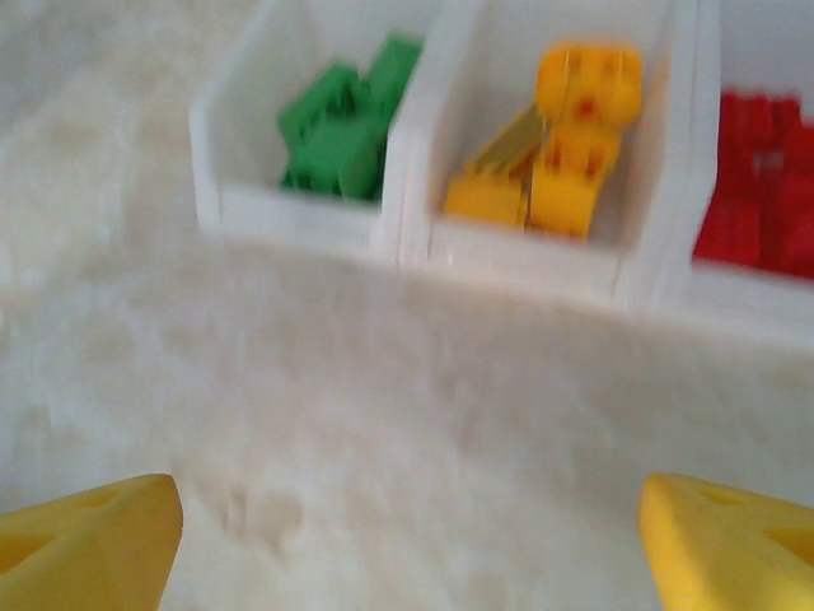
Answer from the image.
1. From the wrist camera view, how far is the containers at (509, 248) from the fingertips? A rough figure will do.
approximately 0.17 m
